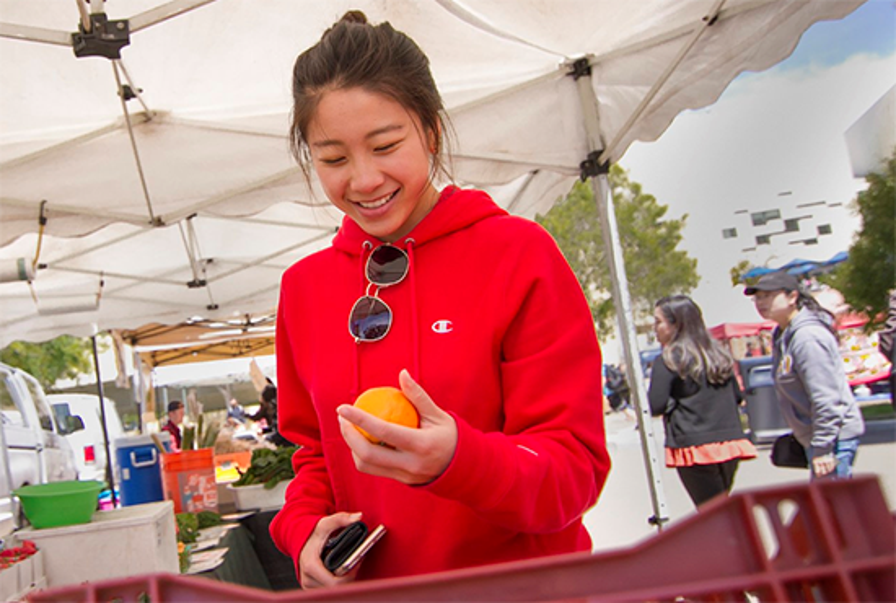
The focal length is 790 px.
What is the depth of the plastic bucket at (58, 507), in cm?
338.5
